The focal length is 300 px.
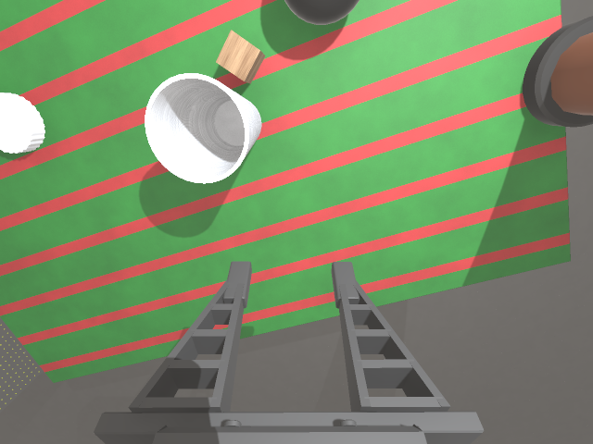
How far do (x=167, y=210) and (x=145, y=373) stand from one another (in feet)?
5.569

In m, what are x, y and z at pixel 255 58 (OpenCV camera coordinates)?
(-0.036, -0.144, 0.265)

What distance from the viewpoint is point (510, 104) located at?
292 mm

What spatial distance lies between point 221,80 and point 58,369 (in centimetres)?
49.1

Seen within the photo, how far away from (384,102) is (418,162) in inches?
2.83

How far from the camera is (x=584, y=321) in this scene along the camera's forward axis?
1.374 m

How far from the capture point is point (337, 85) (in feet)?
0.968

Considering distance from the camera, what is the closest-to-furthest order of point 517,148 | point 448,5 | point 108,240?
point 448,5 → point 517,148 → point 108,240

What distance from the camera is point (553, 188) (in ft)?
1.042

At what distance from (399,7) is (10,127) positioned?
0.403 m

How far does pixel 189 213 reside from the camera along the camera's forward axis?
0.353 meters

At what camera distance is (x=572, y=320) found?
1377 millimetres

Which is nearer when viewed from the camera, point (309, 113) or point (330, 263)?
point (309, 113)

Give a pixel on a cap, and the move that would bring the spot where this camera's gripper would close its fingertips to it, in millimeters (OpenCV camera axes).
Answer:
(19, 125), offset (-284, -123, 158)

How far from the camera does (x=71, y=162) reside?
340 mm

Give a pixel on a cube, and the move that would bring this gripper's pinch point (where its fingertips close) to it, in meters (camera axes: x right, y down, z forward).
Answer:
(240, 57), offset (-0.047, -0.168, 0.111)

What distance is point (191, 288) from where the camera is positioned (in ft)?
1.282

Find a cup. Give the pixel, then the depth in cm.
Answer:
[200,128], 28.1 cm

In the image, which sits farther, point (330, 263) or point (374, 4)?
point (330, 263)

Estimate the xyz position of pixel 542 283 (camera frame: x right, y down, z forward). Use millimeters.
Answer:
(1076, 269, 1319)
